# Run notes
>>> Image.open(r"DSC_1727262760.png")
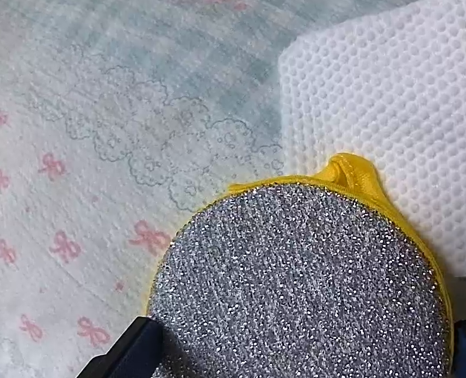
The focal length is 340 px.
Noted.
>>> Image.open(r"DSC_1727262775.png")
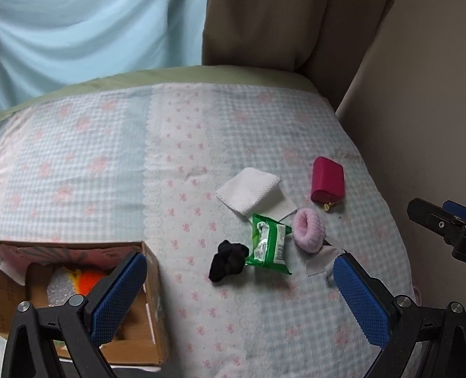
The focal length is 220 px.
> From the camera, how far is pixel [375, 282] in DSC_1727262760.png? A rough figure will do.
The depth is 97 millimetres.
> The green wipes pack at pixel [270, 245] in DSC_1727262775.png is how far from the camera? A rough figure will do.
It's roughly 369 millimetres from the lens.
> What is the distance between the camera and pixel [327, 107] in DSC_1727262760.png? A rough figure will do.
134 millimetres or so.
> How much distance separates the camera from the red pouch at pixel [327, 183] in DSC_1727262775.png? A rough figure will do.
The camera is 457 millimetres from the red pouch at pixel [327, 183] in DSC_1727262775.png.
